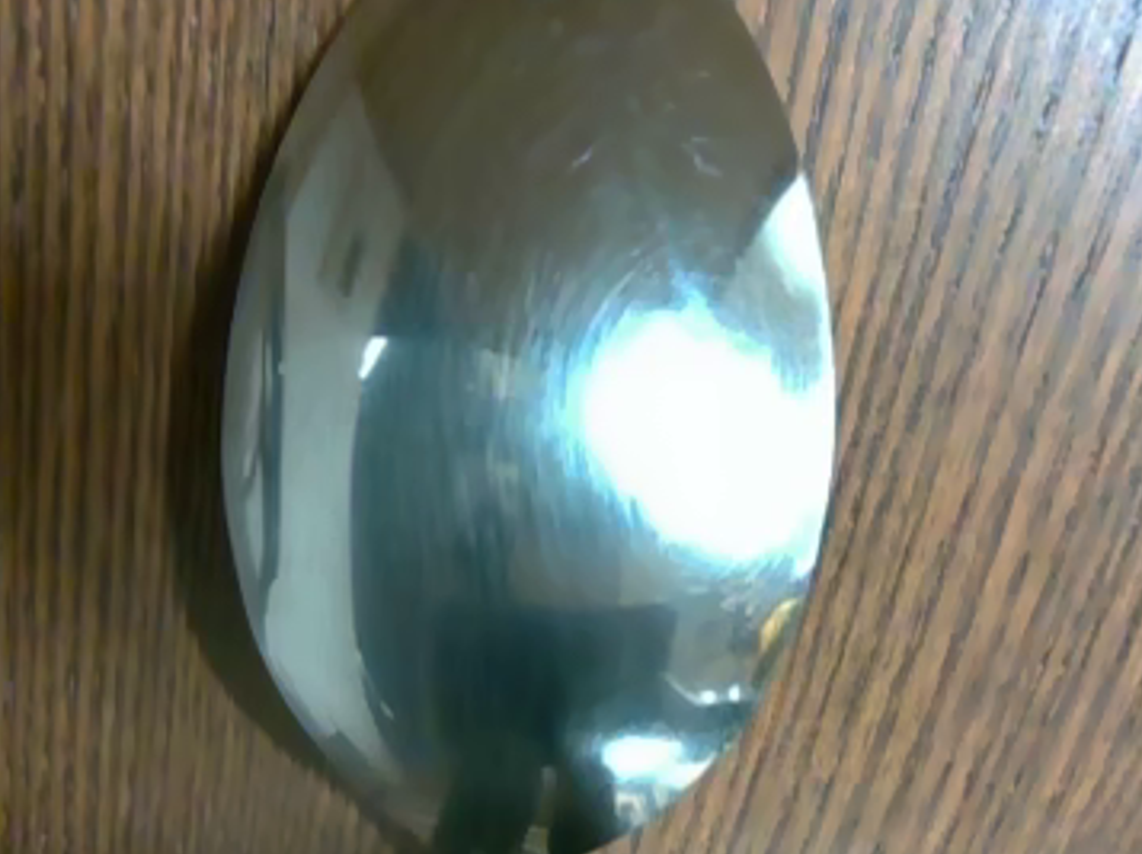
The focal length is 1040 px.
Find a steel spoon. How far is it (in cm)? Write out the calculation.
Pixel: (532, 417)
Endpoints: (231, 538), (820, 538)
Span in the image = 820 - 231 = 589 px
True span ≈ 4.5 cm
Depth = focal length × true span / span in the image = 1040 × 4.5 / 589 = 7.9 cm
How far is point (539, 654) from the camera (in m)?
0.08
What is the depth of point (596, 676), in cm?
7.8
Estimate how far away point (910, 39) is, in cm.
7.1
